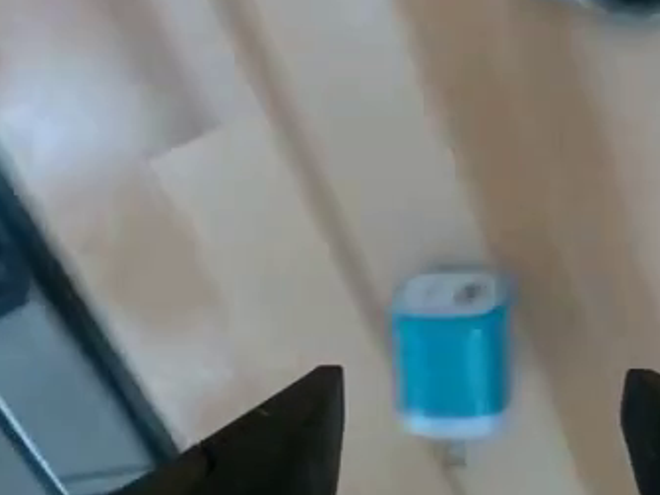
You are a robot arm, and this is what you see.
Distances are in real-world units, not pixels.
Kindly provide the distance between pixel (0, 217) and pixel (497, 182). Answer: 165 millimeters
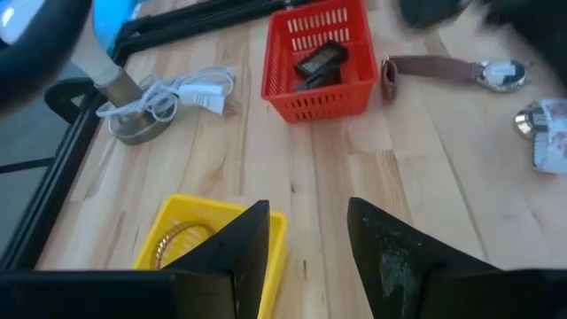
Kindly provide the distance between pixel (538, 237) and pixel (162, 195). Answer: 348 millimeters
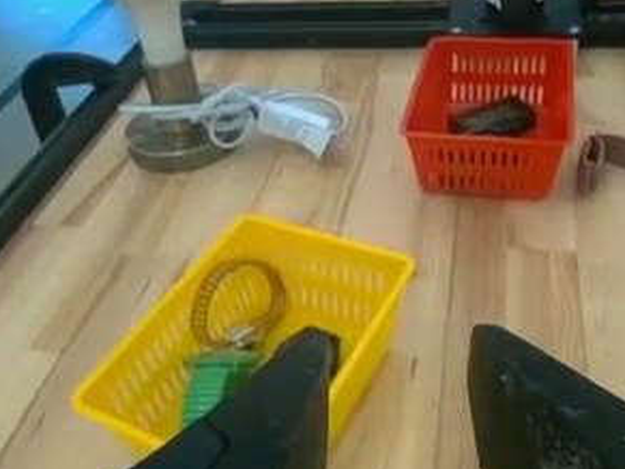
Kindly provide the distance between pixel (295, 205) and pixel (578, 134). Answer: 233 millimeters
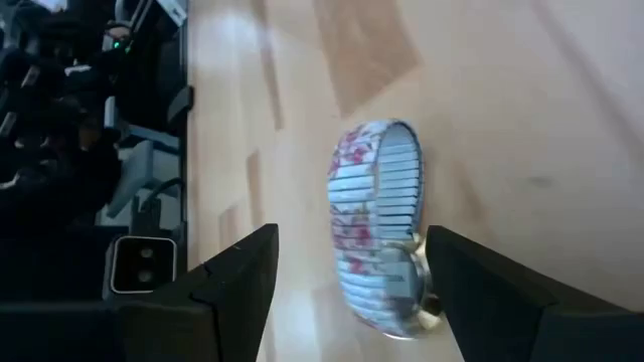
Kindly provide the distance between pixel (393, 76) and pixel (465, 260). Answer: 93 millimeters
